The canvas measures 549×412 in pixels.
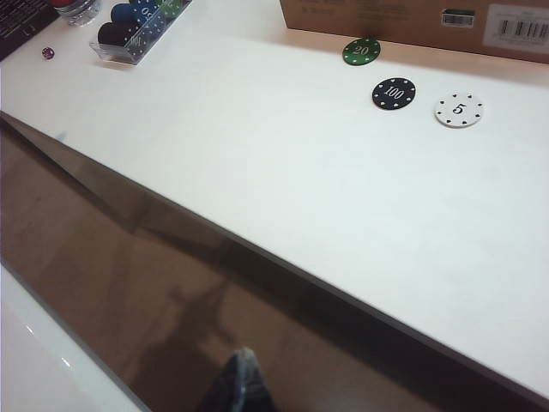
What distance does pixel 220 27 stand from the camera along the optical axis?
0.51 metres

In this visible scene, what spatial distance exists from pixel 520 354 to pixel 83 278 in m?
1.25

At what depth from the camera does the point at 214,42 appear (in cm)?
49.1

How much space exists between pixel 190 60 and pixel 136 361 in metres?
0.84

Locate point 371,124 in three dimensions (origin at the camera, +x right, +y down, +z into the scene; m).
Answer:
(0.083, -0.073, 0.354)

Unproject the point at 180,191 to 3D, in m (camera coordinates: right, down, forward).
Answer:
(-0.095, -0.012, 0.376)

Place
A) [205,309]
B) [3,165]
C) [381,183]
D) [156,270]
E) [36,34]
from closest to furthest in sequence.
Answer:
[381,183]
[36,34]
[205,309]
[156,270]
[3,165]

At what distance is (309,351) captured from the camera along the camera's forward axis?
91.0cm

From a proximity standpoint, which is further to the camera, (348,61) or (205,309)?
(205,309)

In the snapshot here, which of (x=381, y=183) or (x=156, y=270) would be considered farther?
(x=156, y=270)

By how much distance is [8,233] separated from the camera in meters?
1.44

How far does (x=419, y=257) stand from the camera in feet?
0.91

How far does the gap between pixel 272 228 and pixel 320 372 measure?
66.6 cm

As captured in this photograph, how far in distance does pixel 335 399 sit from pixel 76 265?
905mm

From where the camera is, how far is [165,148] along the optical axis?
0.41 m

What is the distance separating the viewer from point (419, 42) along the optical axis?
1.263 feet

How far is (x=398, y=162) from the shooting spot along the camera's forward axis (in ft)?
1.07

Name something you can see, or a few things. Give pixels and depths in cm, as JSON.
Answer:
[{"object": "chip", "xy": [360, 51], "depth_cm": 40.6}]
